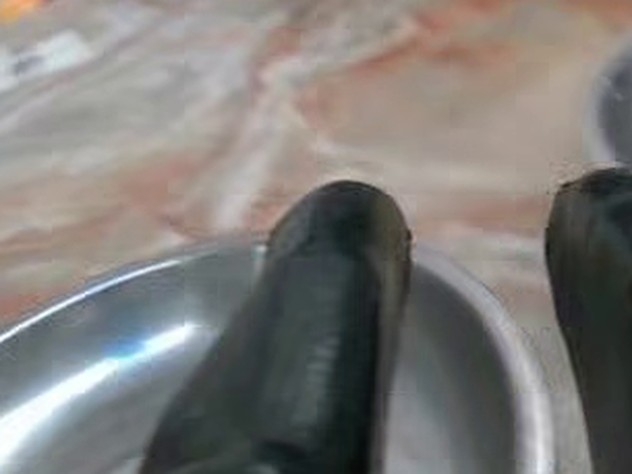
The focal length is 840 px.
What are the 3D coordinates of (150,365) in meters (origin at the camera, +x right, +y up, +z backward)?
(-0.046, -0.036, -0.243)

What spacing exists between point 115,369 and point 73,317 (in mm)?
20

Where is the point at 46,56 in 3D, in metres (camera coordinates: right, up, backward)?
(-0.199, 0.135, -0.675)

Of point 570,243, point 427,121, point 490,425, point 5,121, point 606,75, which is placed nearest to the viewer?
point 570,243

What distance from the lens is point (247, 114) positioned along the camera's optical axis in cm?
42.7

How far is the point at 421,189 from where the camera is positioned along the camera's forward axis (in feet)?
0.988

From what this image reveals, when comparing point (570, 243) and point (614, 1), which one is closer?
point (570, 243)

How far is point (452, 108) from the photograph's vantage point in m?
0.350

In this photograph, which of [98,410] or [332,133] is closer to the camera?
[98,410]

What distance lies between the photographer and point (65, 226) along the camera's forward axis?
387 millimetres

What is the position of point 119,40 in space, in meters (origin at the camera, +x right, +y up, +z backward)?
(-0.140, 0.142, -0.644)

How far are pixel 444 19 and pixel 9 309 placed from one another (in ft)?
0.843

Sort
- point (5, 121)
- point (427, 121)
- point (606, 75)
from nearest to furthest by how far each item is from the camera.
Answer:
point (606, 75) < point (427, 121) < point (5, 121)

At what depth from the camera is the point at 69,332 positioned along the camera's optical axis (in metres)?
0.251

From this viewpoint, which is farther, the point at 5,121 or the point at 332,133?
the point at 5,121

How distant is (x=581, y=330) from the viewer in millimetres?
90

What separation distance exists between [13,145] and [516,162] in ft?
1.080

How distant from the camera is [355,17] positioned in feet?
1.636

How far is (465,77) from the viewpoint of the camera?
37.2 centimetres

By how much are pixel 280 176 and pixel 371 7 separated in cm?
19.9

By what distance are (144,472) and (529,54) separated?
1.086ft

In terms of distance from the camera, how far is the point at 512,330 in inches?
6.76

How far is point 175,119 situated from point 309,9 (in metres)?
0.142
